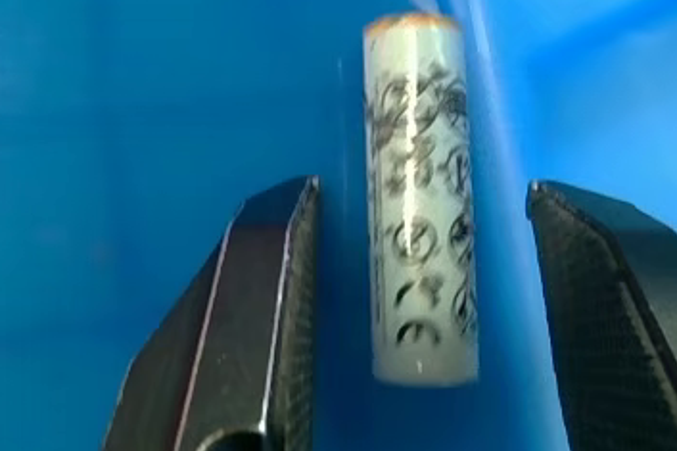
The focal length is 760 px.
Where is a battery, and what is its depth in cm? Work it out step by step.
Location: (420, 198)
Endpoints: (413, 14), (427, 386)
Size in pixels = sqrt((427 - 413)^2 + (386 - 14)^2) = 372 px
Physical size ≈ 4.7 cm
Distance from the camera = focal length * physical size / size in pixels = 760 * 4.7 / 372 = 9.6 cm
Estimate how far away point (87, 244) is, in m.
0.096
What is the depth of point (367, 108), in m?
0.102
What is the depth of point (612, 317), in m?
0.071
